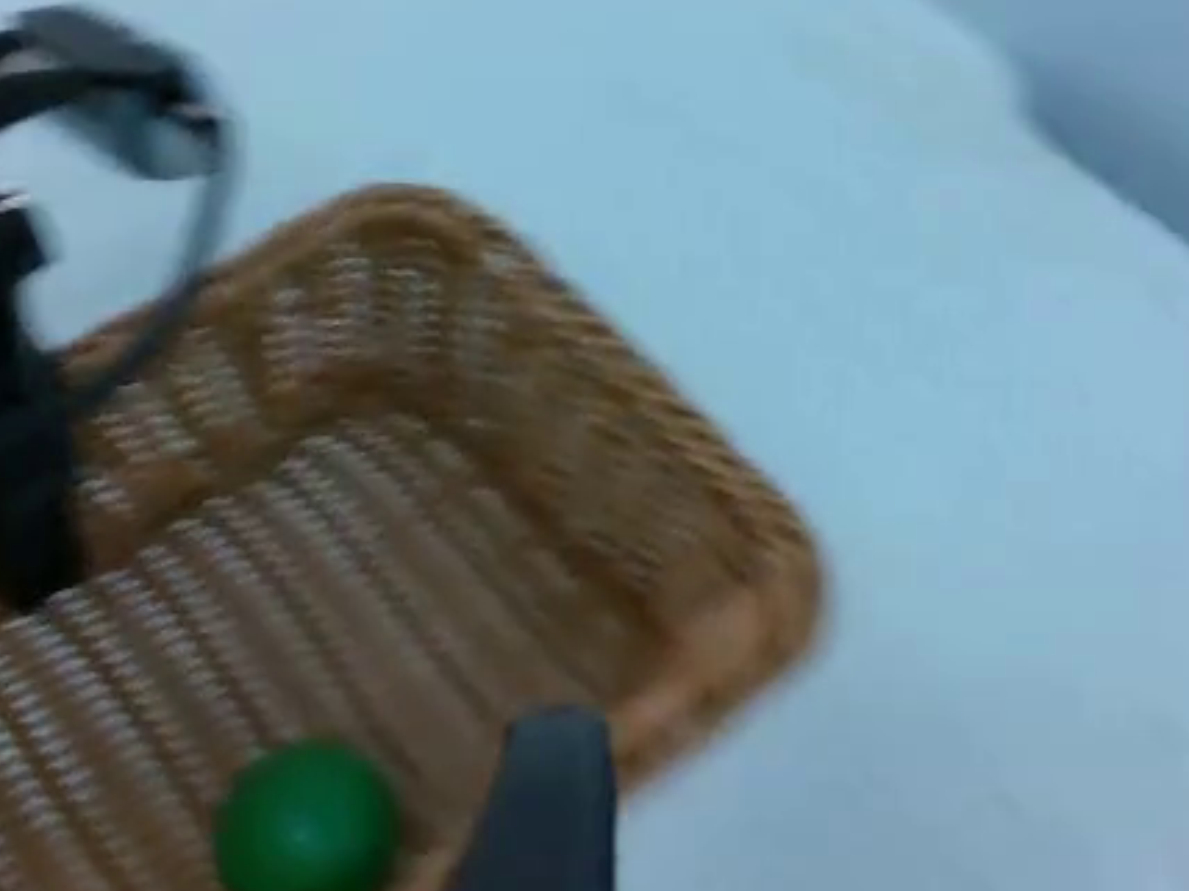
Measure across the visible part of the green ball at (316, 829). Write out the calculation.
Actual size ≈ 5.4 cm
Edge pixels: (225, 890), (387, 782)
Size in pixels = √((387 - 225)² + (890 - 782)²) = 195 px
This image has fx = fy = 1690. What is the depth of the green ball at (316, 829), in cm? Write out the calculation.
Depth = focal length × actual size / size in pixels = 1690 × 5.4 / 195 = 46.8 cm
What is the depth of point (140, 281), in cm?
66.0
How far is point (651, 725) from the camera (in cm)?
44.0
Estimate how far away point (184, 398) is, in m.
0.549
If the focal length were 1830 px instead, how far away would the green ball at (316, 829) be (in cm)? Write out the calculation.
Depth = focal length × actual size / size in pixels = 1830 × 5.4 / 195 = 50.7 cm
